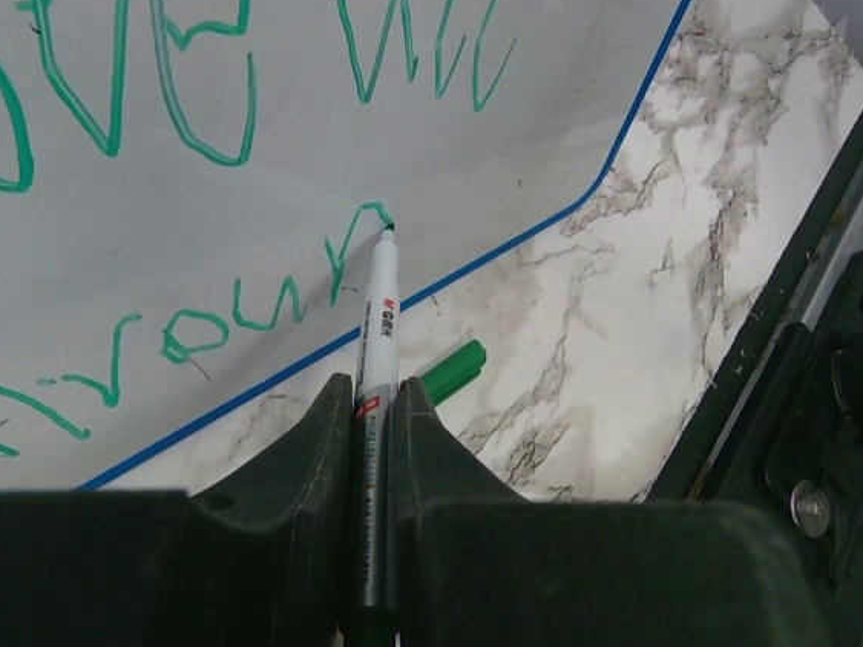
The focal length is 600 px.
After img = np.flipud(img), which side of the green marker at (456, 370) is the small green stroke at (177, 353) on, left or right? Left.
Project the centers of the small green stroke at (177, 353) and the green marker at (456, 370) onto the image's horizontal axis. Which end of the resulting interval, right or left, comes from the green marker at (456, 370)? Right.
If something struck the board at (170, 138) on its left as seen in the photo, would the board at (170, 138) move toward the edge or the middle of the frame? The middle.
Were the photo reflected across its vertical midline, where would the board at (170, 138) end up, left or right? Right.
